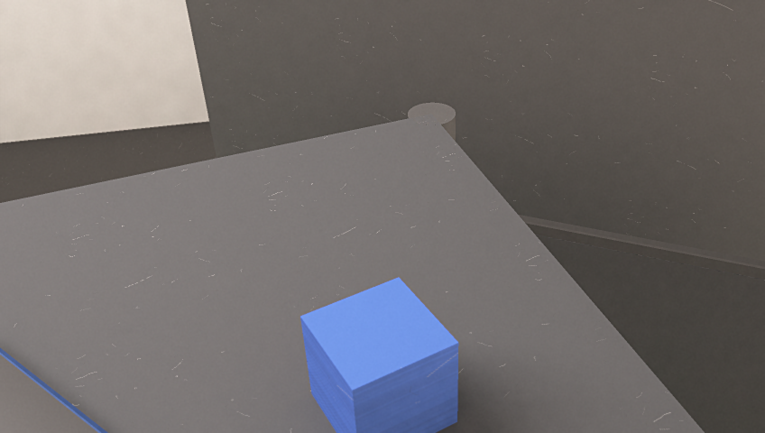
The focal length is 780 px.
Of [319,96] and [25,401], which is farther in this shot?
[319,96]

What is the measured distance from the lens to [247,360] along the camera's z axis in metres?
0.222

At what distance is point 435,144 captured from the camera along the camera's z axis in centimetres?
31.5

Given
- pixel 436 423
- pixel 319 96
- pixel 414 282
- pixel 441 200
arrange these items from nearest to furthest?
pixel 436 423 → pixel 414 282 → pixel 441 200 → pixel 319 96

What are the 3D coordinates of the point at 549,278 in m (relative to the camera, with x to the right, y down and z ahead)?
(0.052, 0.019, 0.245)

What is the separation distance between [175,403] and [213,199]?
98 millimetres

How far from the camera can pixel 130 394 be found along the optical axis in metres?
0.214

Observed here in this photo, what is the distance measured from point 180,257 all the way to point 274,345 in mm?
56

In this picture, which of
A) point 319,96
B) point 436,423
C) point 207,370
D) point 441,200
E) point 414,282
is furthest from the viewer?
point 319,96

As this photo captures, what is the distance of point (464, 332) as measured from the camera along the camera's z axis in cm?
22.7

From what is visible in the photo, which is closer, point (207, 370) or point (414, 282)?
point (207, 370)

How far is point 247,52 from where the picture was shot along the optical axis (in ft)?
2.542

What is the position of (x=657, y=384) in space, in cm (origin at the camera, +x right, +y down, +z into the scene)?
(7.3, 4.5, 20.8)

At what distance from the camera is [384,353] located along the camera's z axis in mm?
183

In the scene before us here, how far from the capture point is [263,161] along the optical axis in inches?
12.22

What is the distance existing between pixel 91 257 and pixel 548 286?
15.2 centimetres

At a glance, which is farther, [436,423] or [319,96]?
[319,96]

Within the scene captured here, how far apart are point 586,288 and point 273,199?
32.4 cm

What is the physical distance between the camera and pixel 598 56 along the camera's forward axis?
0.637m

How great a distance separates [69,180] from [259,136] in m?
2.572

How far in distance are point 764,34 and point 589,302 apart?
0.438m

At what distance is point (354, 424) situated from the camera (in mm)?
182

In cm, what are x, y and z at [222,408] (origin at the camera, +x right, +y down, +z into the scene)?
(-4.3, 5.1, 20.8)
